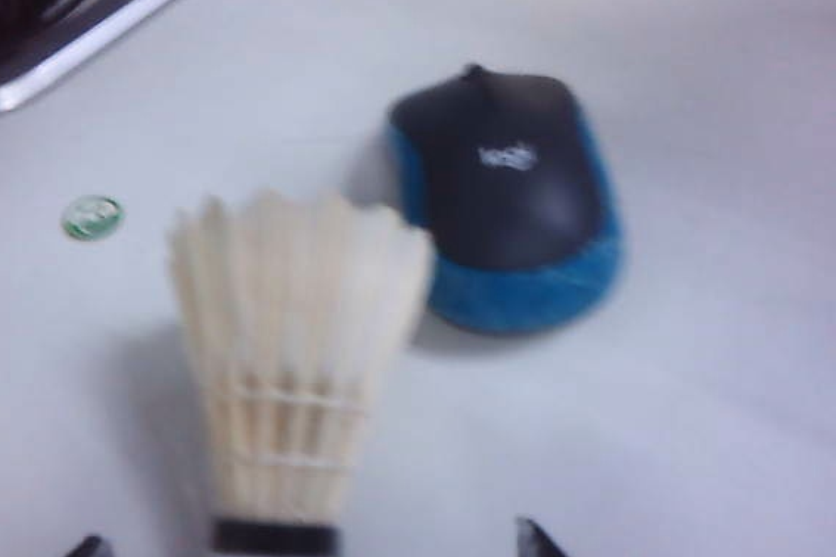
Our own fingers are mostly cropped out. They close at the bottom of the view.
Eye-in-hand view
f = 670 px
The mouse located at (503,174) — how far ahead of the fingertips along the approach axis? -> 3.5 in ahead.
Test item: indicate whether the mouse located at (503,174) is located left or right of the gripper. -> The mouse located at (503,174)? right.
